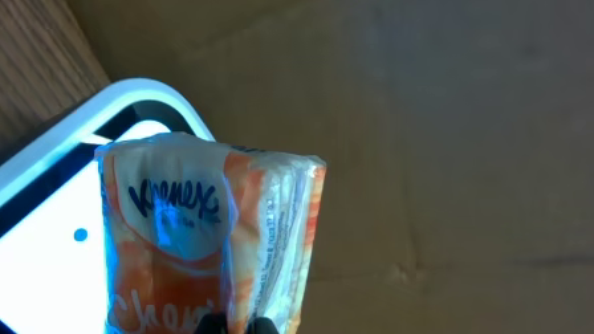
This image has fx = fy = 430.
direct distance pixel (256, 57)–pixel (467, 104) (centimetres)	9.5
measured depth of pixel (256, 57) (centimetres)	20.8
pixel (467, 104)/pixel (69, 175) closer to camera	pixel (69, 175)
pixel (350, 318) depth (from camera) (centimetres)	25.8
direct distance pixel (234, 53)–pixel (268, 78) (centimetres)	2.1
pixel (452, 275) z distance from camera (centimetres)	22.2
